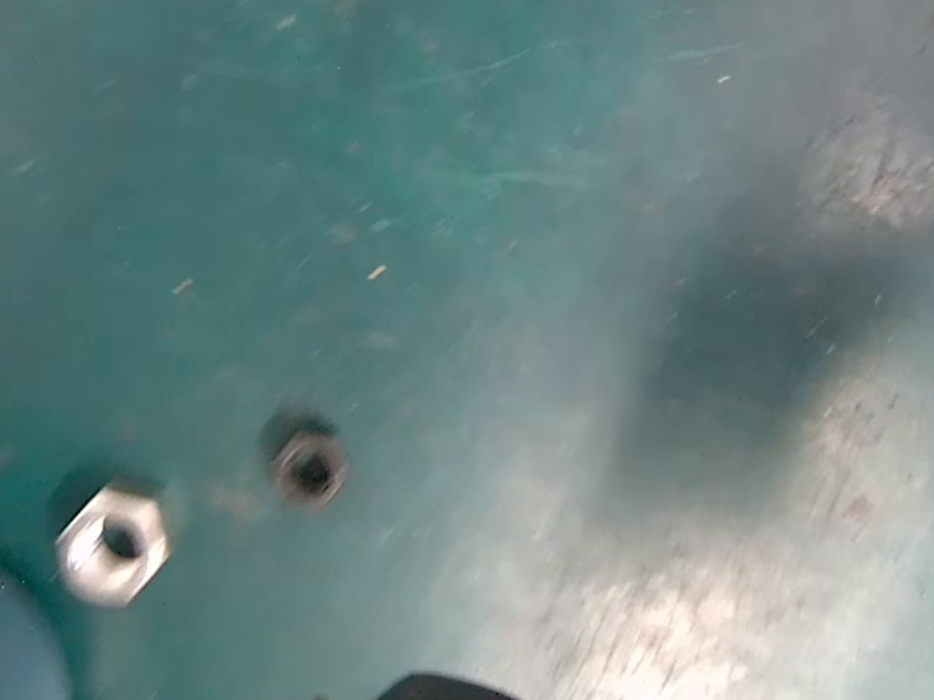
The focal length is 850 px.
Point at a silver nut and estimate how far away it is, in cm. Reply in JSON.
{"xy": [117, 548], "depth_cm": 21.9}
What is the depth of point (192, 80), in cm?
21.8
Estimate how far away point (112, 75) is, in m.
0.216
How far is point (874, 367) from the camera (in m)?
0.240
